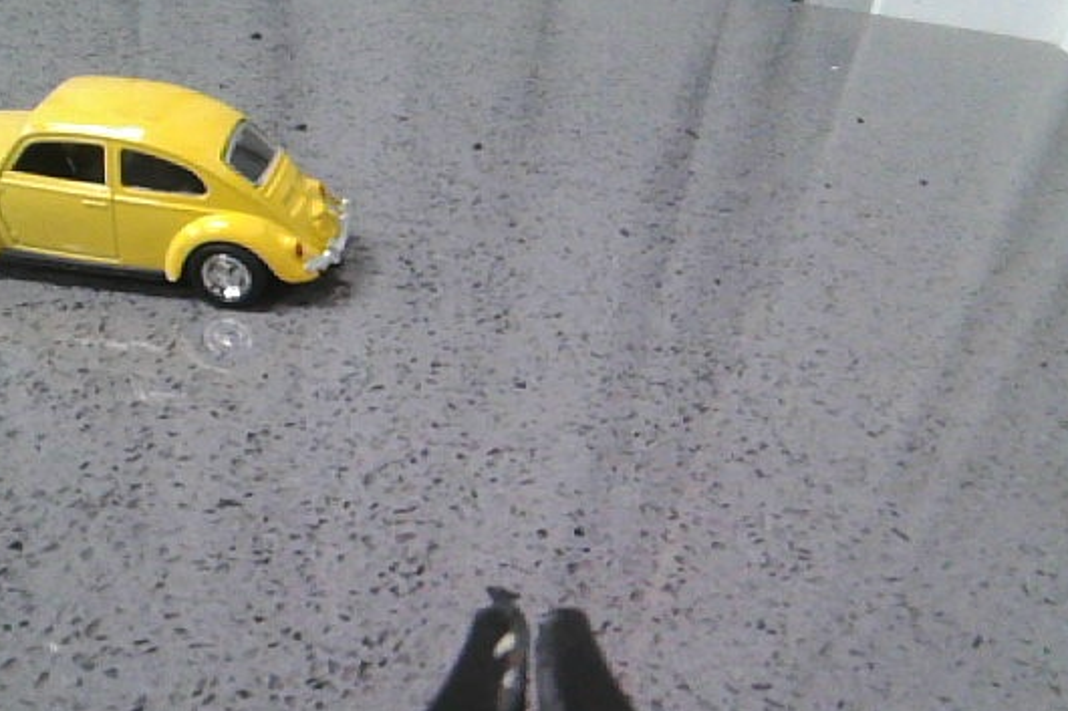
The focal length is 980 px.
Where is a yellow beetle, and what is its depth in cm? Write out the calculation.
Position in the image: (129, 174)
Opposite edges: (106, 268), (130, 78)
Size in pixels = sqrt((130 - 106)**2 + (268 - 78)**2) = 192 px
Actual size ~ 4.7 cm
Distance = focal length * actual size / size in pixels = 980 * 4.7 / 192 = 24.0 cm
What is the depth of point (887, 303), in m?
0.295
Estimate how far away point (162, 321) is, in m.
0.235
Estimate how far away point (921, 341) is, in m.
0.279
